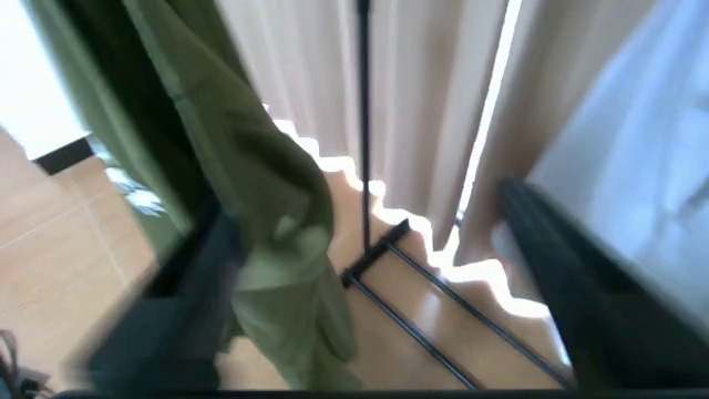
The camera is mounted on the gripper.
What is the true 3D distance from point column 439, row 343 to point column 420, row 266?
238 mm
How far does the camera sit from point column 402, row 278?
1127 mm
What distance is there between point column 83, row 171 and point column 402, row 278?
1384 mm
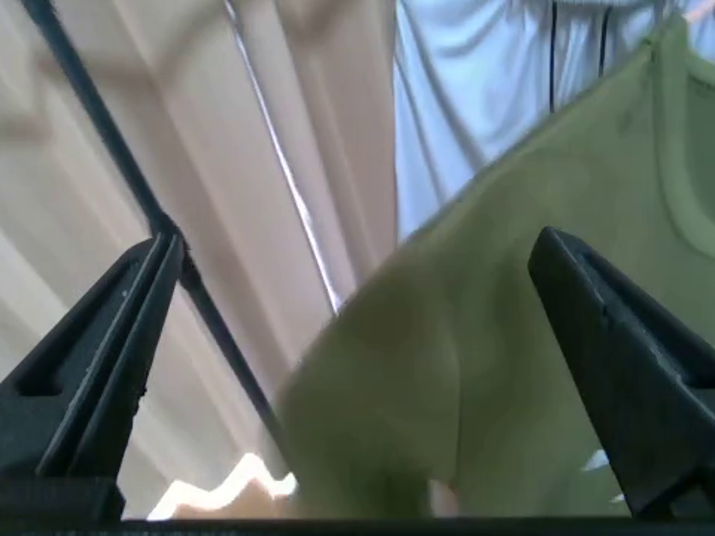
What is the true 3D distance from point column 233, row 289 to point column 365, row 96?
418 mm
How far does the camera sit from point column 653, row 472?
112 mm
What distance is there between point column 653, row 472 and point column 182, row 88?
686 mm
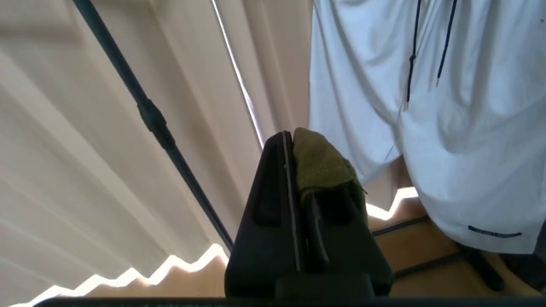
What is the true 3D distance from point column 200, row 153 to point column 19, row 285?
1039 mm
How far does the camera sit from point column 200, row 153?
848 mm
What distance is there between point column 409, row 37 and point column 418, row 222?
819 mm
